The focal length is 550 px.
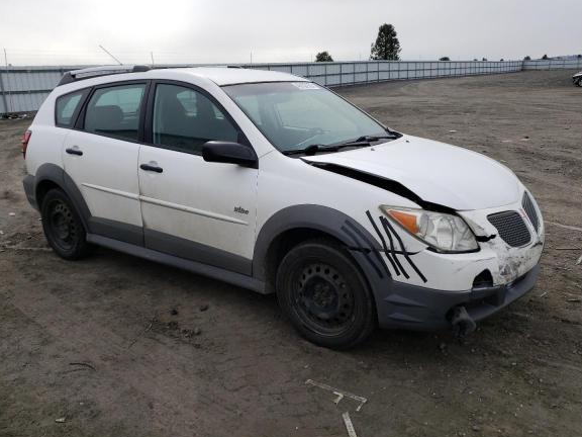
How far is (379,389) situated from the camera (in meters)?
3.28

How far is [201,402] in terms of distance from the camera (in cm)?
319

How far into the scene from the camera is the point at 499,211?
136 inches

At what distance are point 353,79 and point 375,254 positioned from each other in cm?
4104

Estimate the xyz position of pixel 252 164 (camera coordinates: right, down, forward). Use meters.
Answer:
(-0.27, -0.37, 3.82)

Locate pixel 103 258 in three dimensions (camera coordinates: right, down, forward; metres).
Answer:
(-1.89, 0.40, 5.59)

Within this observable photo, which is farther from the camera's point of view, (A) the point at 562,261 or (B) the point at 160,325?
(A) the point at 562,261

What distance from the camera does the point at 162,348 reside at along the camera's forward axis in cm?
381

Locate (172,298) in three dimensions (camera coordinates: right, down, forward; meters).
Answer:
(-0.99, 0.67, 4.60)

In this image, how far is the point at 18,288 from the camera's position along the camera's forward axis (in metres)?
4.87

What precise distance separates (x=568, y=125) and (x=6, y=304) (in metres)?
15.3

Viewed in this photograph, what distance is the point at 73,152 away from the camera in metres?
5.07

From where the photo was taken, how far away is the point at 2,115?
68.4 feet

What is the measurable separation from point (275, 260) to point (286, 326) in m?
0.53

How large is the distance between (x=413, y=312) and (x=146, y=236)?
2.41 meters

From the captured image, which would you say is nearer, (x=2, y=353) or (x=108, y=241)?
(x=2, y=353)

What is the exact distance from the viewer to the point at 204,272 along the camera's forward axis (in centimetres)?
426

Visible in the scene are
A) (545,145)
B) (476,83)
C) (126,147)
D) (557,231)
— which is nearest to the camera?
(126,147)

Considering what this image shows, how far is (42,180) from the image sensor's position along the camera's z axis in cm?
543

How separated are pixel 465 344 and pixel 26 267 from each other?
13.5ft

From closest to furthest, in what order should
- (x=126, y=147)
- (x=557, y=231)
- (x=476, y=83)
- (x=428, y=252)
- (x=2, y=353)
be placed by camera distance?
(x=428, y=252), (x=2, y=353), (x=126, y=147), (x=557, y=231), (x=476, y=83)

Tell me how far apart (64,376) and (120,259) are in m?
2.17

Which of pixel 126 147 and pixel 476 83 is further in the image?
pixel 476 83
